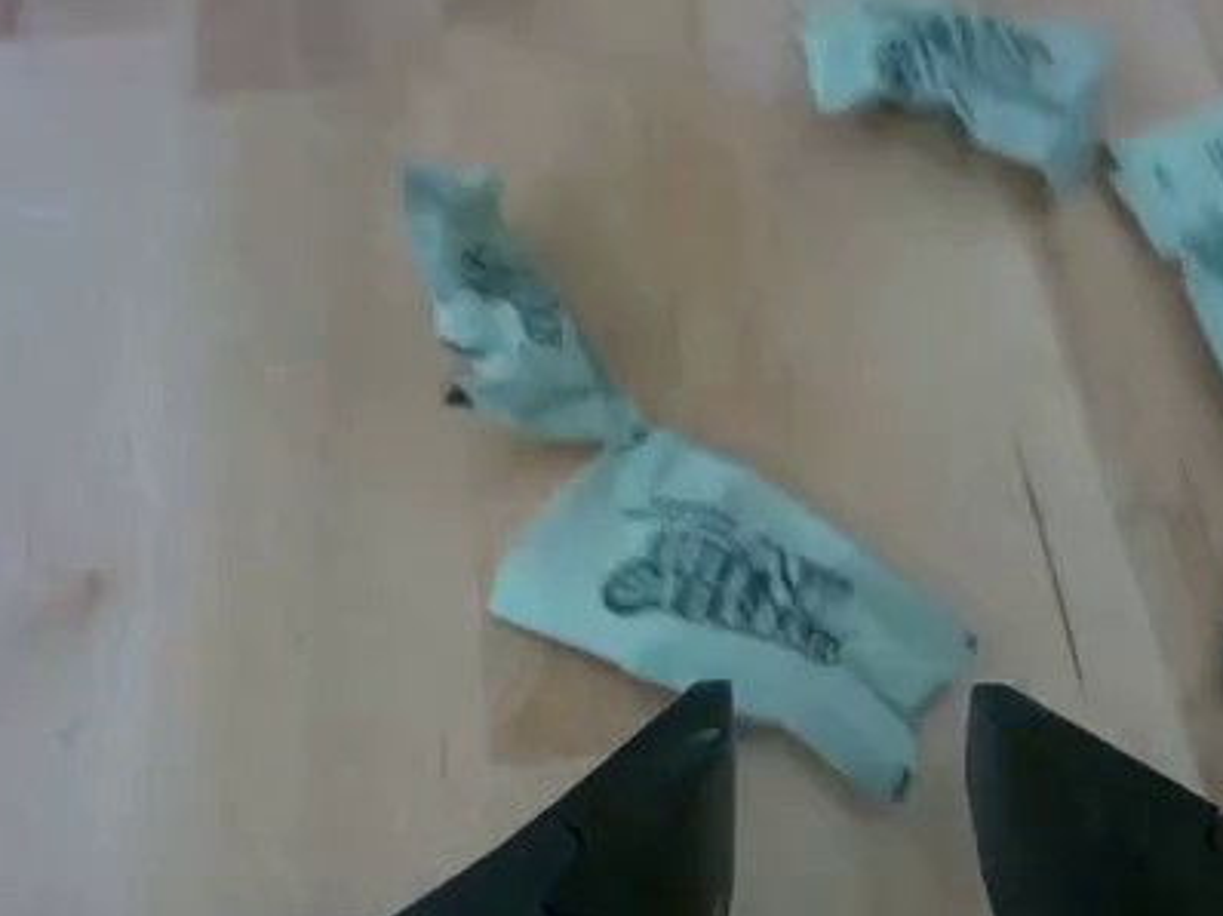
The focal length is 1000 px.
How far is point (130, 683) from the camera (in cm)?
13.0
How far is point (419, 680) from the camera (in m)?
0.13
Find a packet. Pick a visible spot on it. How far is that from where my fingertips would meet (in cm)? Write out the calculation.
Where the fingertips would meet: at (857, 728), depth ≈ 11.0 cm
Packet: at (923, 56), depth ≈ 16.2 cm
Ahead = object depth - fingertip depth = 16.2 - 11.0 = 5.2 cm
Right of the fingertips ≈ 1.6 cm
Down from the fingertips ≈ -10.0 cm
Distance = sqrt(ahead^2 + right^2 + down^2) = sqrt(5.2^2 + 1.6^2 + (-10.0)^2) = 11.4 cm
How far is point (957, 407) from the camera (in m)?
0.15
